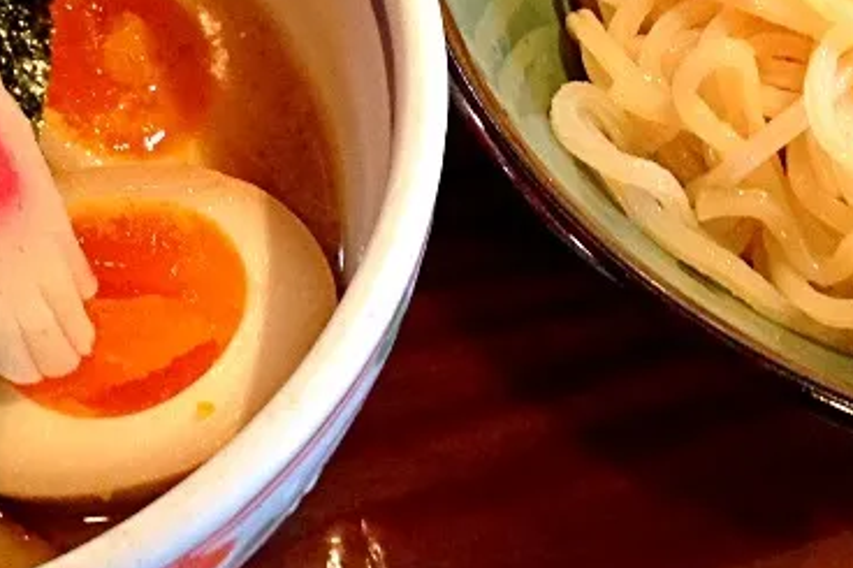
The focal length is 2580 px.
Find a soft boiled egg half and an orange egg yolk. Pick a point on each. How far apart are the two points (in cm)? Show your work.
Soft boiled egg half: at (165, 332), depth ≈ 33.8 cm
Orange egg yolk: at (149, 309), depth ≈ 34.1 cm
Offset in the image plane ≈ 0.4 cm
Depth offset = 34.1 - 33.8 = 0.3 cm
Distance = √(offset in the image plane² + depth offset²) = √(0.4² + 0.3²) = 0.5 cm
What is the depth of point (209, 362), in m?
0.333
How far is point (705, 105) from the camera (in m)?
0.438
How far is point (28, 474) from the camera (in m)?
0.328
